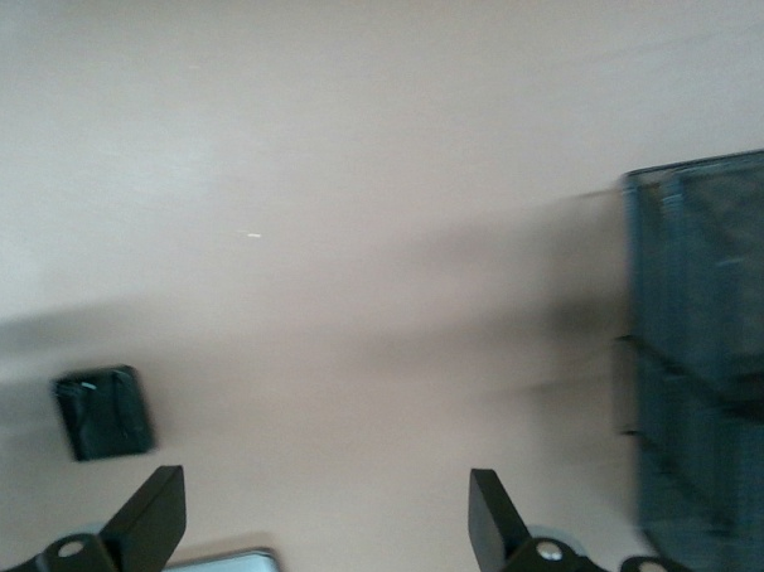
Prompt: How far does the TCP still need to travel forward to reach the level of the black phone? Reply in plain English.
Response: Projected onto the approach axis, the distance from the fingertips to the black phone comes to 26.6 cm.

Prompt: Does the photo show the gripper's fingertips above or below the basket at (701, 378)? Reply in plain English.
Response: In the photo, the gripper's fingertips are below the basket at (701, 378).

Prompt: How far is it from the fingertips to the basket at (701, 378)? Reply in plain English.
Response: From the end effector fingertips to the basket it is 27.9 cm.

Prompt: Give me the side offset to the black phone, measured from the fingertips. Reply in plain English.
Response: Measured sideways from the fingers, the position of the black phone is 21.8 cm left.

